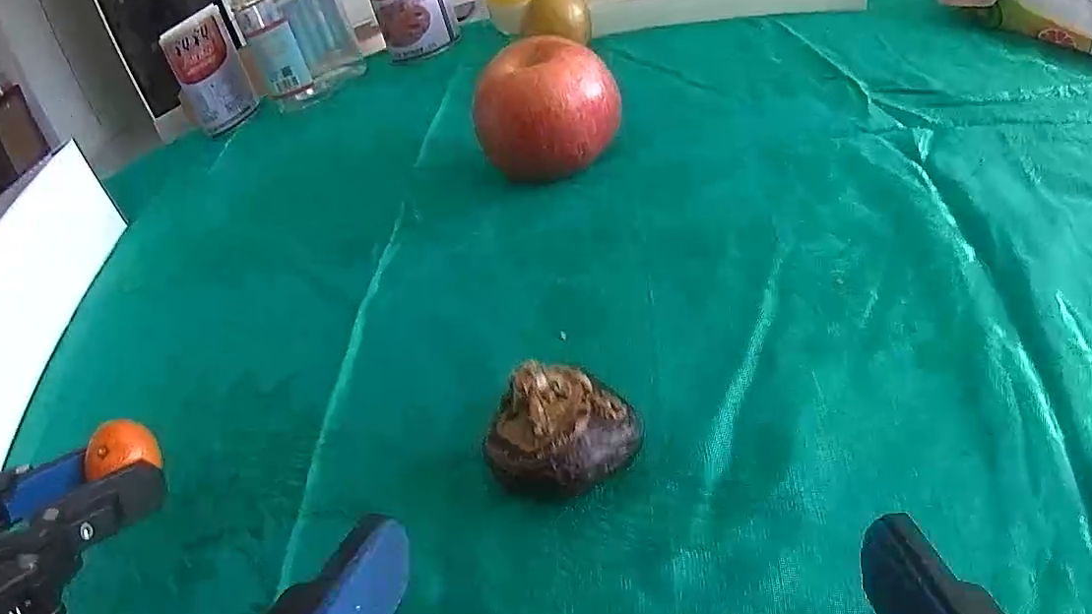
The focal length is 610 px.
In the actual world, the green-yellow fruit at (559, 11) is how far from the green cloth at (996, 286)?
A) 12 inches
B) 21 inches
Answer: A) 12 inches
Is the width of the dark wrinkled fruit at (564, 433) above 2 inches?
A) Yes
B) No
Answer: B) No
How do the dark wrinkled fruit at (564, 433) and the green cloth compare, which is closer to the camera?
A) the dark wrinkled fruit
B) the green cloth
Answer: A) the dark wrinkled fruit
How far off is the dark wrinkled fruit at (564, 433) from the red apple at (548, 104)?
A) 10 inches
B) 4 inches
C) 6 inches
Answer: C) 6 inches
